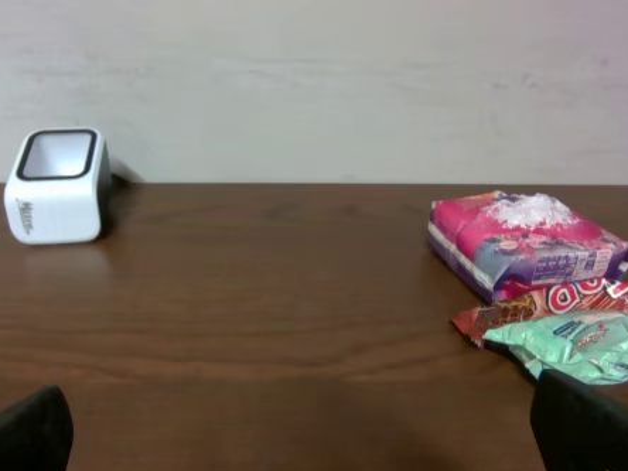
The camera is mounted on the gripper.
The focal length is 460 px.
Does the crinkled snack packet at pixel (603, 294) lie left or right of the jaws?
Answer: Pretty sure it's right.
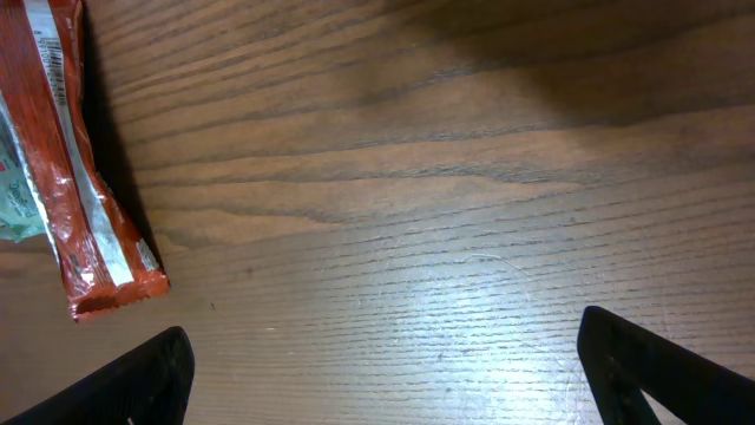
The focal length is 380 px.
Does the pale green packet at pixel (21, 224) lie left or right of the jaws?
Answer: Pretty sure it's left.
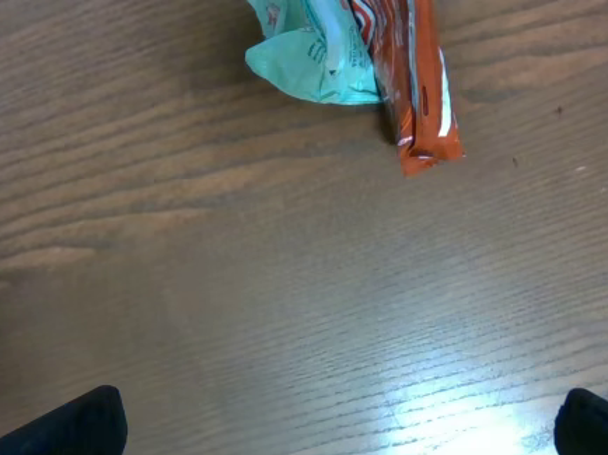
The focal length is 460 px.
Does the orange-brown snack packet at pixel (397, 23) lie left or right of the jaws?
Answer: Pretty sure it's right.
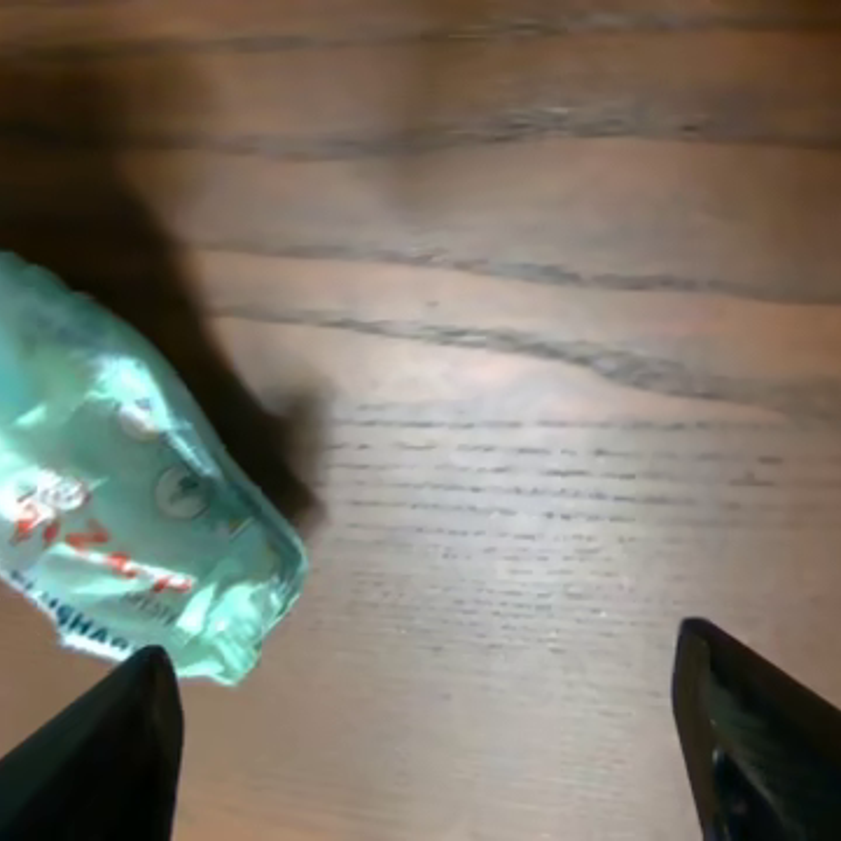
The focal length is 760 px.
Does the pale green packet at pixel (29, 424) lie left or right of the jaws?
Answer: Pretty sure it's left.
